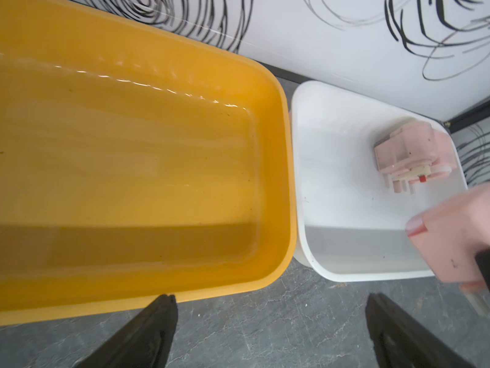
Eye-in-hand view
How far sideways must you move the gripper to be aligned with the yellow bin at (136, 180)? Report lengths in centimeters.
From here, 15.3 cm left.
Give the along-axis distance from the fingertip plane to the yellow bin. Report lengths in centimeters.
Still 15.0 cm.
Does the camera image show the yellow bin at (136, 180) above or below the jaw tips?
In the camera image, the yellow bin at (136, 180) is above the jaw tips.
